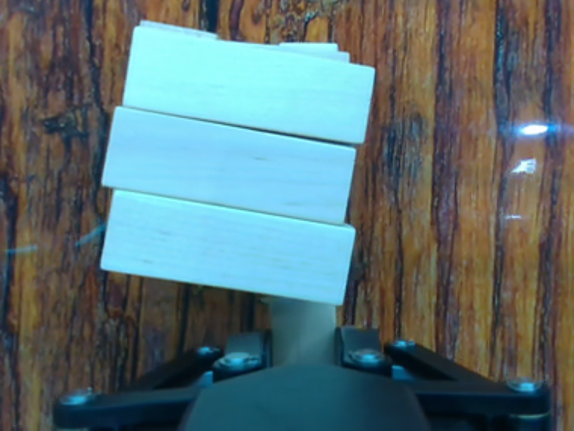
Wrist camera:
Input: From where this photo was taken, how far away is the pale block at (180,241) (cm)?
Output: 21.0cm
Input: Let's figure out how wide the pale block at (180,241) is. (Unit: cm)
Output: 2.4cm
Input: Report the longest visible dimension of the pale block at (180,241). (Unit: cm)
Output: 7.5cm
